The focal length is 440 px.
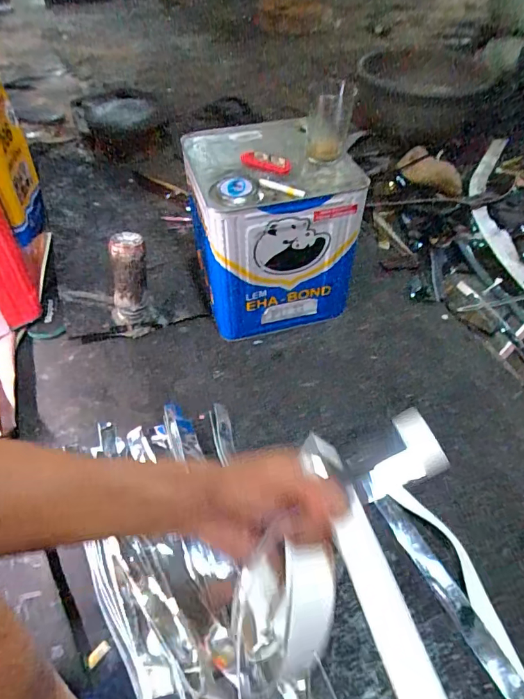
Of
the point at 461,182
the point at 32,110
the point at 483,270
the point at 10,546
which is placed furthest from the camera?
the point at 32,110

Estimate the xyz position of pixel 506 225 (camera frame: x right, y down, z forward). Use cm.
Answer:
(53.1, -26.9, 95.5)

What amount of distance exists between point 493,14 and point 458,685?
1.827m

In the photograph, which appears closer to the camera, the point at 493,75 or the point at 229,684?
the point at 229,684

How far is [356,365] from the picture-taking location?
2.399 feet

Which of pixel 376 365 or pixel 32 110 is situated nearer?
pixel 376 365

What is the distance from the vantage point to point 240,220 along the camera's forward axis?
585 millimetres

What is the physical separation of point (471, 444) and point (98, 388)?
0.571 m

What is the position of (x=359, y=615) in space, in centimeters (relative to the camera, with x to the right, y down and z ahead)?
(11.6, 31.7, 52.3)

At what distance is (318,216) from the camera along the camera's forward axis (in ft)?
2.016

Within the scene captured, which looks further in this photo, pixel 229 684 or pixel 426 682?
pixel 229 684

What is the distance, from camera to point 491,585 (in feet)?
1.749

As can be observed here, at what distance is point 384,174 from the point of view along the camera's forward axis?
1.134 meters

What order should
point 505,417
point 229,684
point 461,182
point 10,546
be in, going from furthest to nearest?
point 461,182 > point 505,417 > point 229,684 > point 10,546

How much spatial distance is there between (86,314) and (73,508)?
529mm

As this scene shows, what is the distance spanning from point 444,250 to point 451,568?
0.618 m

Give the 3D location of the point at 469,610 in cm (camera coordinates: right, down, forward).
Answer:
(24.4, 30.6, 51.6)

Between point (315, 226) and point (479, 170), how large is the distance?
0.727 m

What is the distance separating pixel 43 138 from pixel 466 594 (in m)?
1.535

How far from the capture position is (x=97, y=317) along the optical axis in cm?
77.0

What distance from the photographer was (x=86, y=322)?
76.3cm

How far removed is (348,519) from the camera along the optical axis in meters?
0.262

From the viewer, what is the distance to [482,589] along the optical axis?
20.85 inches
